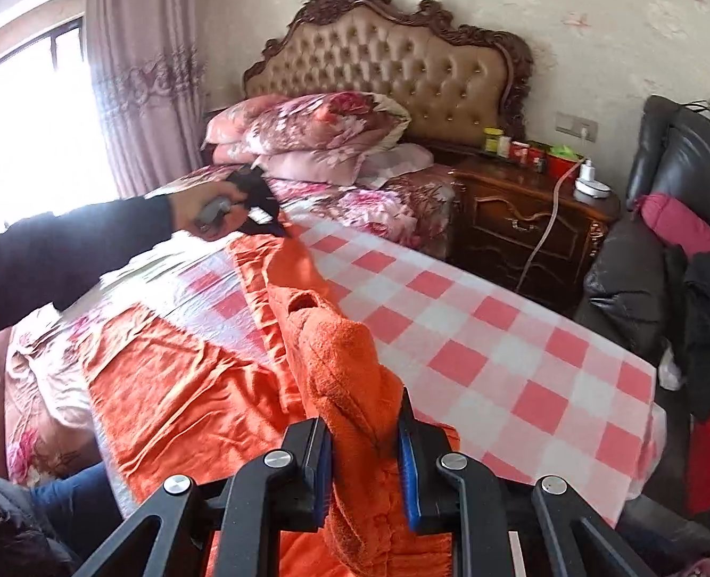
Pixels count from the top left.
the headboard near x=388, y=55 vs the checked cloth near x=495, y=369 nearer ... the checked cloth
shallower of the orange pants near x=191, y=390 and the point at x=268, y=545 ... the point at x=268, y=545
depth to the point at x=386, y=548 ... 4 in
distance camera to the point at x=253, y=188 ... 20 in
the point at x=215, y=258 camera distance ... 25 in
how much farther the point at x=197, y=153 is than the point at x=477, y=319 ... 78 in
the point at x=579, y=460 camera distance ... 9 in
